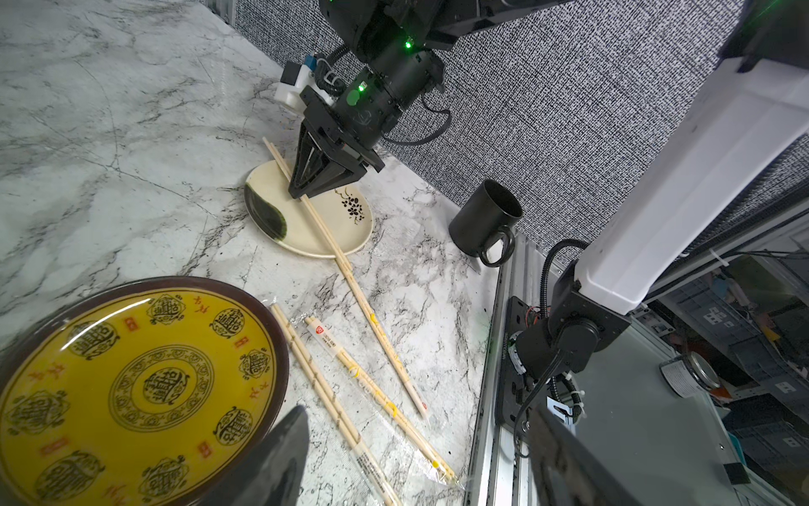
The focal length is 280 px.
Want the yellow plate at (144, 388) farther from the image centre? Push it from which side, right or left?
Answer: right
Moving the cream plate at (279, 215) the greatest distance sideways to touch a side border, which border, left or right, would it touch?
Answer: right
